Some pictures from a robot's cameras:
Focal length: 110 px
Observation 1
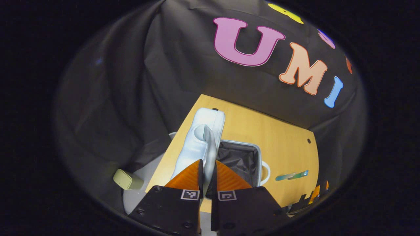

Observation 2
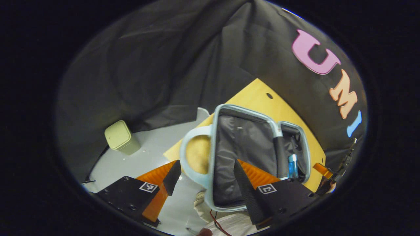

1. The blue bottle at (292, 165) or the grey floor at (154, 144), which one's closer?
the blue bottle
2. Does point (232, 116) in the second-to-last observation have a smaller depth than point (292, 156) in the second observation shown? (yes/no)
no
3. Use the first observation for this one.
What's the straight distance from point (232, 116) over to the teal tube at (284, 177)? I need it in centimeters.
approximately 50.9cm
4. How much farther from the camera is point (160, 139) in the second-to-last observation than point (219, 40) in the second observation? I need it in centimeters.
43.6cm
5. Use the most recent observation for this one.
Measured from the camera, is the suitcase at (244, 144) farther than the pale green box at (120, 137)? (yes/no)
no
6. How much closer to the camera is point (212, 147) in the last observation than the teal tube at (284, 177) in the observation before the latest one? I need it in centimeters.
14.3cm
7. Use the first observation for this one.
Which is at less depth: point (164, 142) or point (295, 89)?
point (295, 89)
